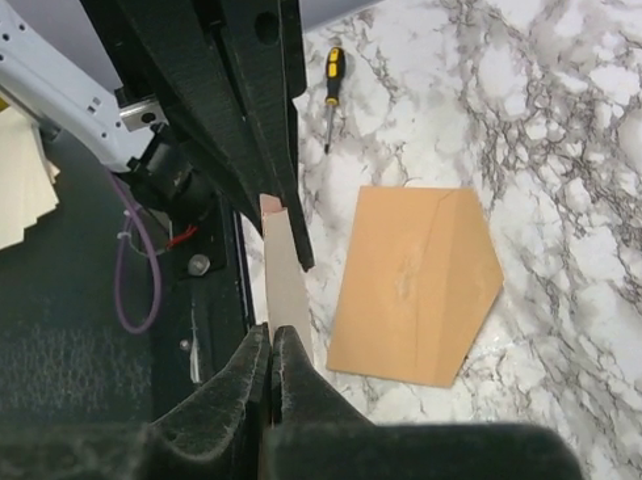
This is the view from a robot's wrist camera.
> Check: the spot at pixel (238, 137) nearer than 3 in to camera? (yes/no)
no
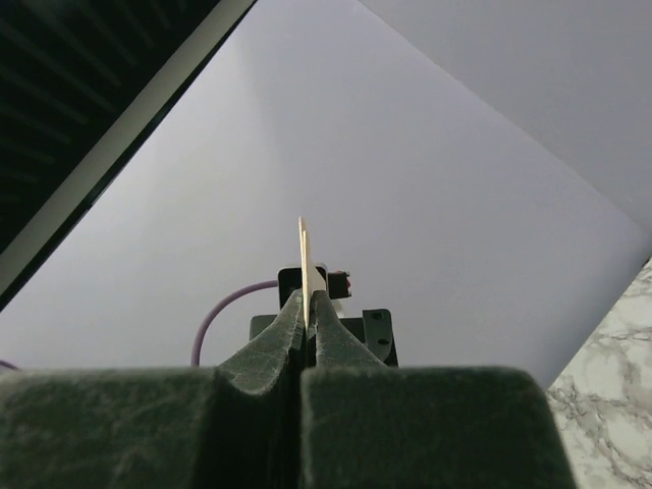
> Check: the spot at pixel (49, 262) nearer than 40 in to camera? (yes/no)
yes
